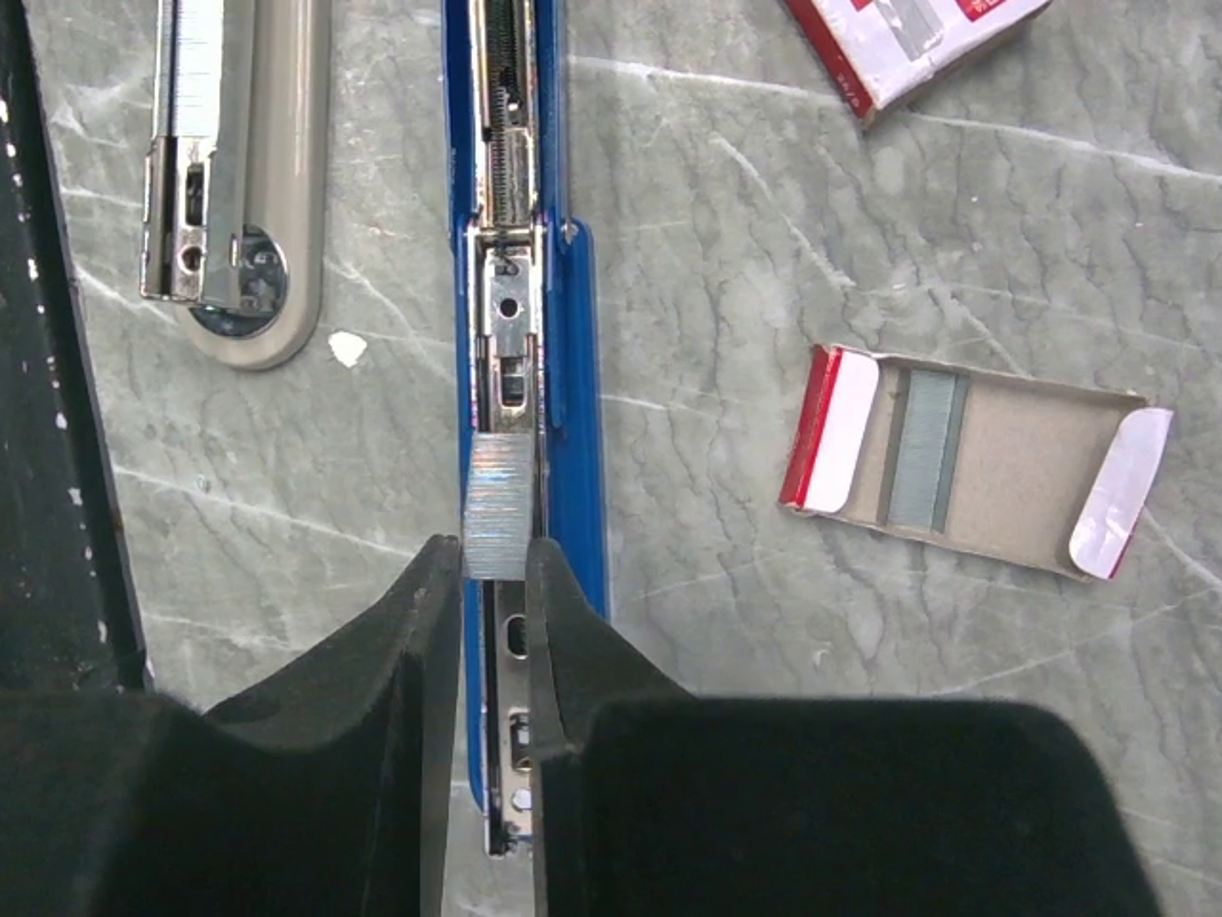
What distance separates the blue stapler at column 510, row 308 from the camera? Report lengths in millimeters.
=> Close to 176 millimeters.
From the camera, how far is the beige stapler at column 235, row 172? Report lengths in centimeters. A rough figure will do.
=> It's roughly 19 centimeters from the lens.
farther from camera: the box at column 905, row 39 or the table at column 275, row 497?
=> The more distant is the table.
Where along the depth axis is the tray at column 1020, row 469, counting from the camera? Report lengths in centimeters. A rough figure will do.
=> The depth is 18 centimeters.
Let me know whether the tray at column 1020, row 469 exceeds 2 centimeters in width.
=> Yes.
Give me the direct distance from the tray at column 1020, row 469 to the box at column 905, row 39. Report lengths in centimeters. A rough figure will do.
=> That's roughly 10 centimeters.
